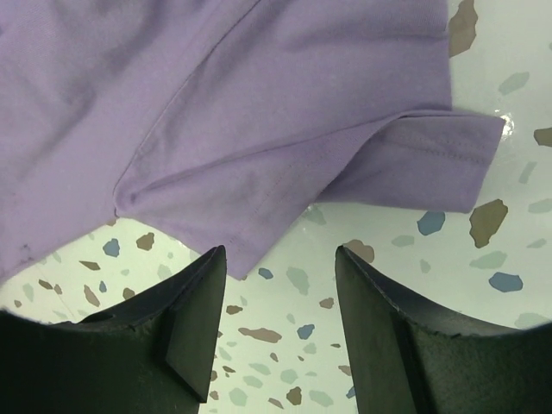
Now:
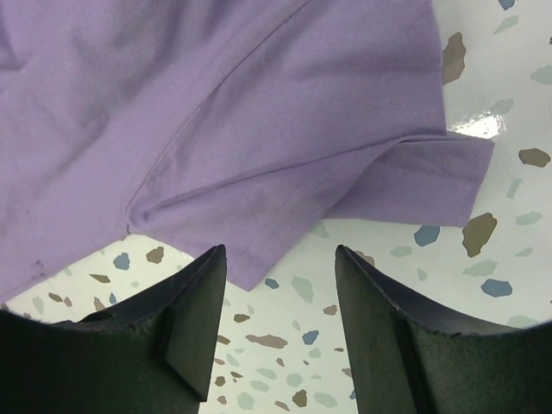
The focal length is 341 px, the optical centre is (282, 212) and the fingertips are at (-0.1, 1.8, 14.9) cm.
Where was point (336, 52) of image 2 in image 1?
[333, 19]
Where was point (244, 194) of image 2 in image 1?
[234, 175]
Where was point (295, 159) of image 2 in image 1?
[289, 138]
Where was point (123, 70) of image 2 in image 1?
[109, 39]
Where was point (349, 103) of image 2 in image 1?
[347, 77]
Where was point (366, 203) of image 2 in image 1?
[364, 185]
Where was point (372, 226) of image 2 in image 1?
[371, 212]
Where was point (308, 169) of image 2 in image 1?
[301, 148]
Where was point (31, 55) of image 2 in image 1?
[10, 21]
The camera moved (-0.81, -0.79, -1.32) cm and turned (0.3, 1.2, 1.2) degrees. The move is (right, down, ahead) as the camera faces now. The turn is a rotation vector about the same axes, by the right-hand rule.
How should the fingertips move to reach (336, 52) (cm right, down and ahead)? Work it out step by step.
Match in image 1: (333, 19)
Lens distortion: small
Without the rotation = (333, 19) rotated by (-0.3, -1.2, -1.2) degrees = (322, 21)
Parallax in y = 21 - 52 = -31 px
Pixels from centre = 21 - 212 = -191 px
Depth = (focal length * move down - pixels from centre * move ahead) / parallax = (341 * (-0.79) - (-191) * (-1.32)) / (-31) = (-269.39 - 252.12) / (-31) = -521.51 / (-31) = 16.8 cm
Right of the camera = (x - centre x) * depth / focal length = (336 - 282) * 16.8 / 341 = 2.7 cm
Down from the camera = (y - centre y) * depth / focal length = (52 - 212) * 16.8 / 341 = -7.9 cm
From the fingertips = (right, down, depth) - fingertips = (2.7, -7.9, 16.8) - (-0.1, 1.8, 14.9) = (2.8, -9.7, 1.9) cm
Is that point where the fingertips would close? no
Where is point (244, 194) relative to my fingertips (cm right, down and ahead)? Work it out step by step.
Match in image 1: (234, 175)
Lens distortion: small
Without the rotation = (234, 175) rotated by (-0.3, -1.2, -1.2) degrees = (226, 178)
Parallax in x = 226 - 244 = -18 px
Pixels from centre = 226 - 282 = -56 px
Depth = (focal length * move right - pixels from centre * move ahead) / parallax = (341 * (-0.81) - (-56) * (-1.32)) / (-18) = (-276.21 - 73.92) / (-18) = -350.13 / (-18) = 19.5 cm
Right of the camera = (x - centre x) * depth / focal length = (244 - 282) * 19.5 / 341 = -2.2 cm
Down from the camera = (y - centre y) * depth / focal length = (194 - 212) * 19.5 / 341 = -1.0 cm
From the fingertips = (right, down, depth) - fingertips = (-2.2, -1.0, 19.5) - (-0.1, 1.8, 14.9) = (-2.1, -2.8, 4.6) cm
Is that point where the fingertips would close? no
